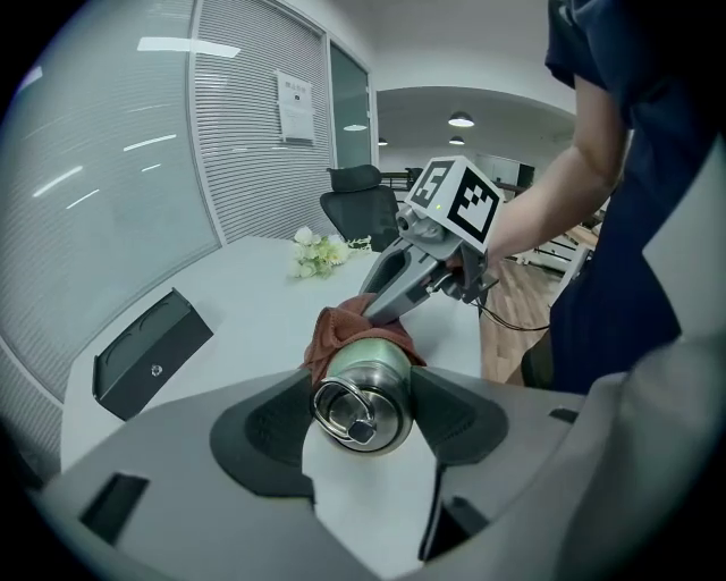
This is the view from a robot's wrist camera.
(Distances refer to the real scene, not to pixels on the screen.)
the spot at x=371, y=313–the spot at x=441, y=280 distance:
3.2 in.
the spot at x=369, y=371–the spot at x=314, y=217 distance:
54.4 in.
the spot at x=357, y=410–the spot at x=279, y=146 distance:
50.4 in.
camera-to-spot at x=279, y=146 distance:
32.0 in.
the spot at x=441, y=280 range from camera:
6.7 in.
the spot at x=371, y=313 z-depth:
7.0 in.
